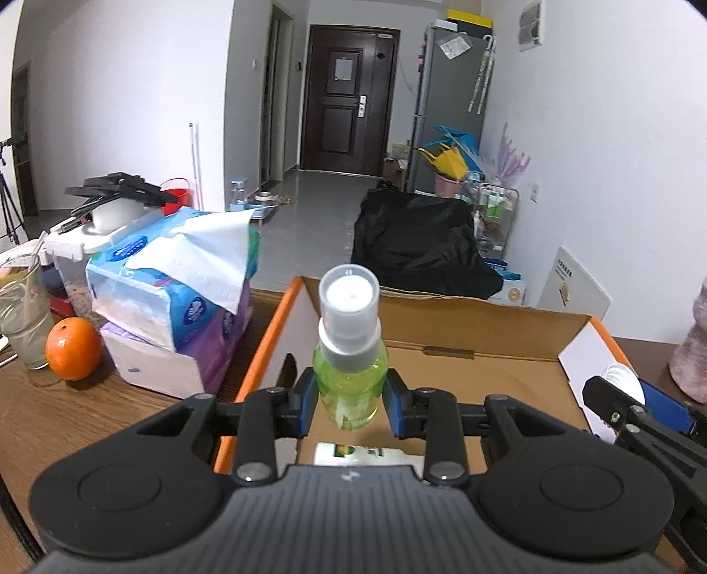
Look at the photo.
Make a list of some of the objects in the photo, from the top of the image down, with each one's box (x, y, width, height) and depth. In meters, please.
1. gray refrigerator: [405, 25, 82, 168], 2.210 m
2. brown door: [301, 26, 98, 150], 3.600 m
3. cardboard box: [382, 159, 24, 31], 3.815 m
4. clear plastic container: [461, 171, 21, 37], 1.764 m
5. clear plastic container: [229, 179, 19, 32], 2.494 m
6. blue tissue pack: [86, 208, 173, 143], 0.197 m
7. clear plastic container: [44, 209, 119, 119], 0.224 m
8. cardboard box: [215, 278, 414, 194], 0.339 m
9. purple tissue pack: [100, 281, 153, 117], 0.233 m
10. white tube: [314, 443, 110, 35], 0.201 m

